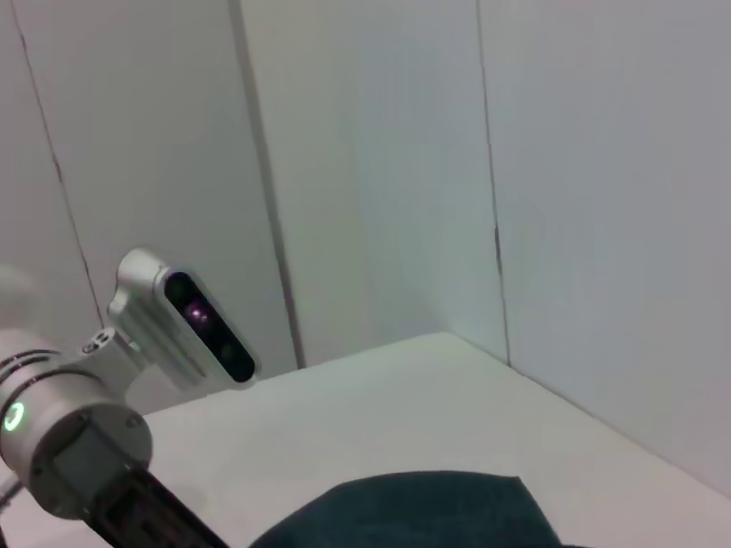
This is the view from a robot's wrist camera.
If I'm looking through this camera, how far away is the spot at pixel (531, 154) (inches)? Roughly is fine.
I'd say 25 inches.

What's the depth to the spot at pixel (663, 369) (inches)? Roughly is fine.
That's 22 inches.

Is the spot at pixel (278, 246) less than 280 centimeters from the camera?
yes

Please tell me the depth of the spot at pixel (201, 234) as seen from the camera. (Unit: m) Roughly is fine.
It's 1.47 meters away.

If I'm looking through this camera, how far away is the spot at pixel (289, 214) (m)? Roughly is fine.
The spot at pixel (289, 214) sits about 1.40 meters away.

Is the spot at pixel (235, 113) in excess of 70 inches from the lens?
no

